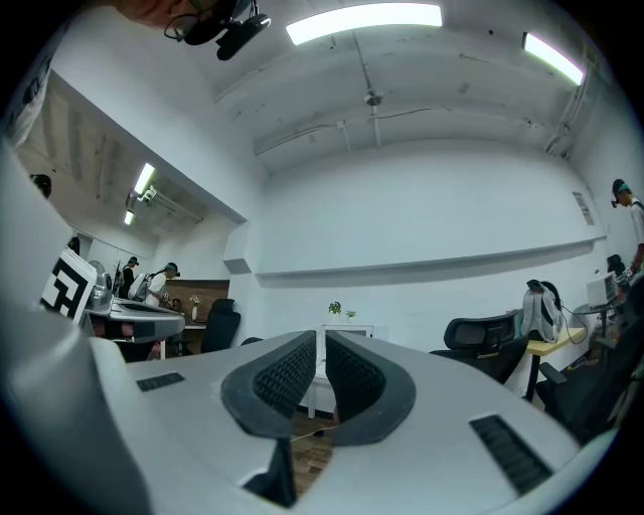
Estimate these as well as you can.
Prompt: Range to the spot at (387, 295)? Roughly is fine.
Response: 1.3 metres

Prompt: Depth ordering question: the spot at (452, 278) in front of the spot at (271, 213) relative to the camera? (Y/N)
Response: Y

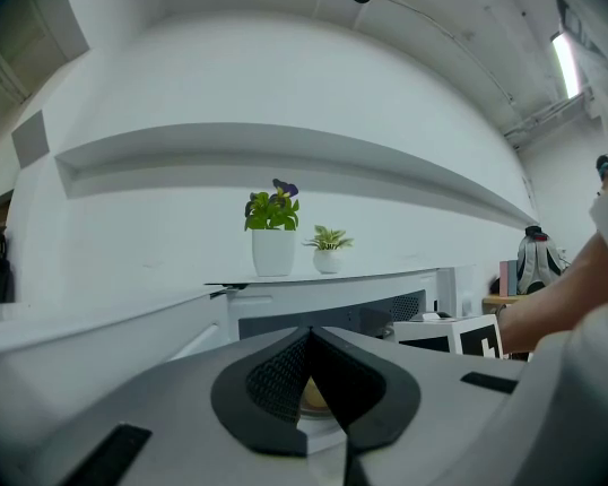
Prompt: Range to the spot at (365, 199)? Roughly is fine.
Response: 0.7 metres

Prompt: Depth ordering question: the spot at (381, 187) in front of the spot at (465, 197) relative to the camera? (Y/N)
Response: Y

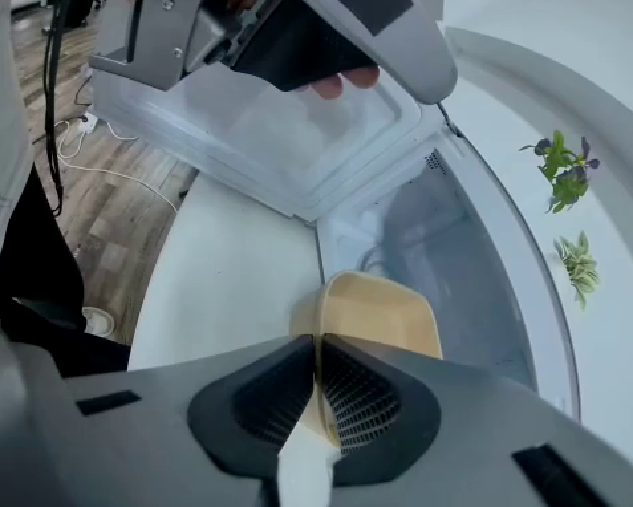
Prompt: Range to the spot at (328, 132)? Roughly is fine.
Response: 0.2 metres

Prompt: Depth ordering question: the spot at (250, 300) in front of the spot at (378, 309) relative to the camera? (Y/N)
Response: N

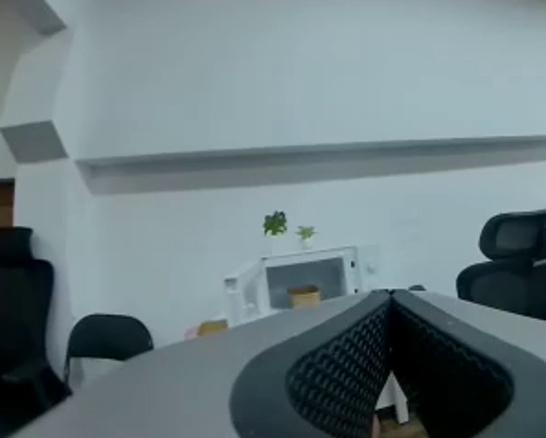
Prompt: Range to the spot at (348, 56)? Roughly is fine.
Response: 1.3 metres

